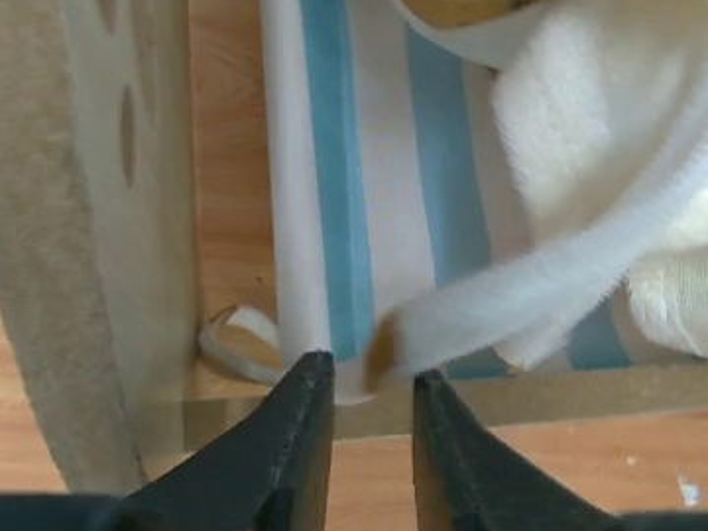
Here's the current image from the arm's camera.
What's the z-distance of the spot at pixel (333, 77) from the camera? 9.3 inches
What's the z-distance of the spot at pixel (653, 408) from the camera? 7.8 inches
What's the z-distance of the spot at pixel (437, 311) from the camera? 5.6 inches
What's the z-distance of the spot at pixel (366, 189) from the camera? 9.3 inches
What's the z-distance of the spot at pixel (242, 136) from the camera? 13.0 inches
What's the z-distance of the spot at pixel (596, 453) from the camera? 12.4 inches
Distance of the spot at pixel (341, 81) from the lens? 9.3 inches
